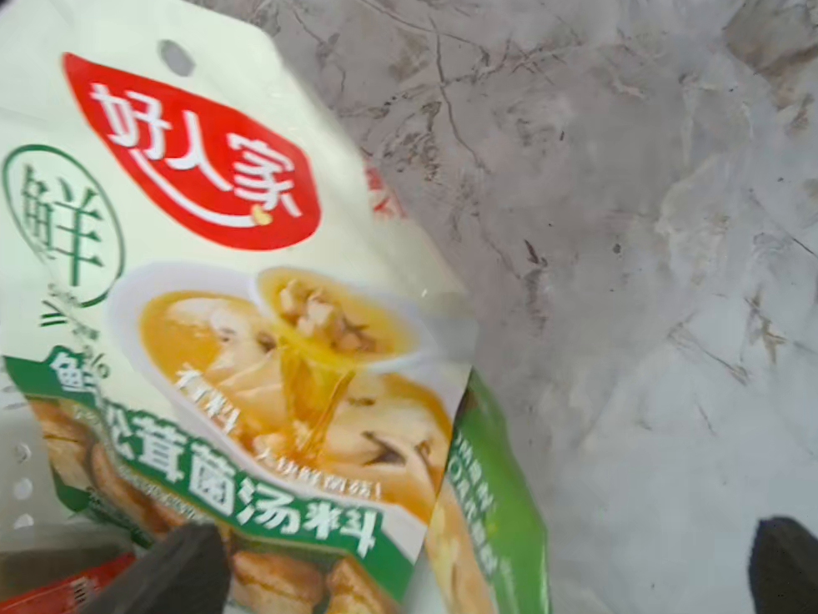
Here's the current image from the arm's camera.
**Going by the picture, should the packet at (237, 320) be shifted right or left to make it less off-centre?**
right

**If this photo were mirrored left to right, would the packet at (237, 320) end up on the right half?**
yes

